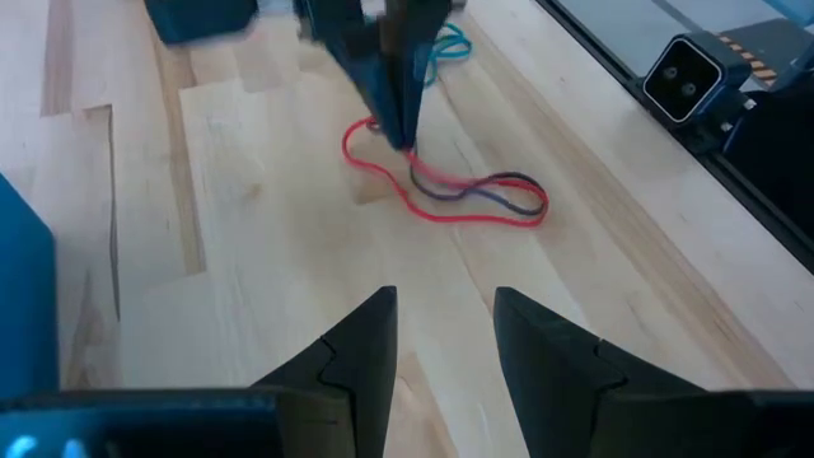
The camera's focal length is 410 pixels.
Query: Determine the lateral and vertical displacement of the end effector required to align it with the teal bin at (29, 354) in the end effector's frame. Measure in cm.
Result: 17.0cm to the left, then 5.1cm down
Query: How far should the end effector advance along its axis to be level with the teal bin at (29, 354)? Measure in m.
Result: 0.046m
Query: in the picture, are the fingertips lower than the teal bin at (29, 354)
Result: no
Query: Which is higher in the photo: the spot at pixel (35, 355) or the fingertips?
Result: the fingertips
